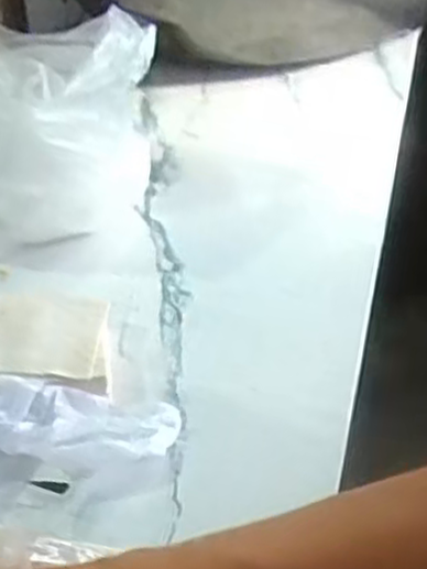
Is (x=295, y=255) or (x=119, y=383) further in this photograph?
(x=295, y=255)

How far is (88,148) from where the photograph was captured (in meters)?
0.56

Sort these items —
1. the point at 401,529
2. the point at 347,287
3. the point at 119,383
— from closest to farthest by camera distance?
1. the point at 401,529
2. the point at 119,383
3. the point at 347,287

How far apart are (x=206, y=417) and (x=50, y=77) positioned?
27.2 centimetres

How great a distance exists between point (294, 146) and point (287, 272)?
164 mm

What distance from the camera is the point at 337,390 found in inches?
20.74

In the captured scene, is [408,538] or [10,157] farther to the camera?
[10,157]

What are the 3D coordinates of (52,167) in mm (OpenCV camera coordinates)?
(-106, -76, 560)

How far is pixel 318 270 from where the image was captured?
637mm

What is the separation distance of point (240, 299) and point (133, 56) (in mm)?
176

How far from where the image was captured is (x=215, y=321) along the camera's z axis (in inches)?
22.97

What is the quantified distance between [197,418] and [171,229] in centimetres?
20.6

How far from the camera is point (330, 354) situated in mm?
555

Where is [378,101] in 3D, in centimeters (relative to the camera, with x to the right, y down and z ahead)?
(14.9, -16.5, 83.0)

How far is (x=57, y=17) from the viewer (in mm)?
1061

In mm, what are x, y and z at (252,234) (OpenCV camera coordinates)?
(29, -37, 670)

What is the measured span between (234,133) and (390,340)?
0.91 meters

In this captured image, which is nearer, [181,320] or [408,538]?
[408,538]

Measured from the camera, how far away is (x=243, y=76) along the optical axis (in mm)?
876

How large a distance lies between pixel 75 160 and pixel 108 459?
20.6 cm

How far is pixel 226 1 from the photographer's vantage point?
31.34 inches

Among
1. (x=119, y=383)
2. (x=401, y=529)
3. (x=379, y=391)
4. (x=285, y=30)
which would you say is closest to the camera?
(x=401, y=529)

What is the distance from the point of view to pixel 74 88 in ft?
1.74
